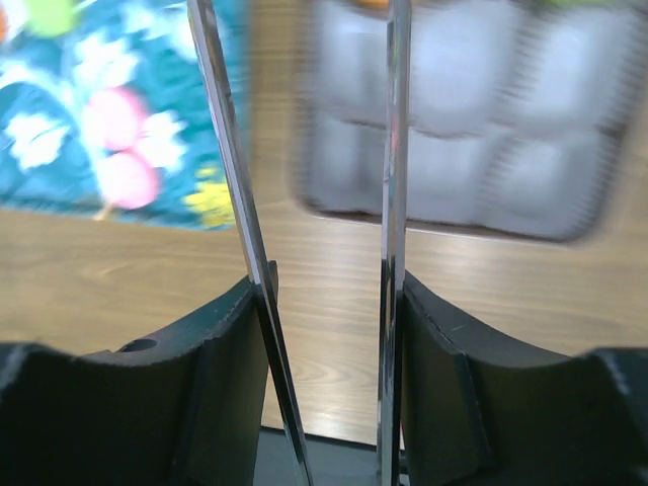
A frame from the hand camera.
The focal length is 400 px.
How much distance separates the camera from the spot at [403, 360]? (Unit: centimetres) Around 10.6 centimetres
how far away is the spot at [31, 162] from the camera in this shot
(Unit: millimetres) Around 324 millimetres
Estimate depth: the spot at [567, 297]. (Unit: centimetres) Around 29.2 centimetres
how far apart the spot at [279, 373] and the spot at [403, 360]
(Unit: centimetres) Around 3.6 centimetres
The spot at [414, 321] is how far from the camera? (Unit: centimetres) Around 9.3 centimetres
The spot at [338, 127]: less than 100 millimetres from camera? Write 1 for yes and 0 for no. 0
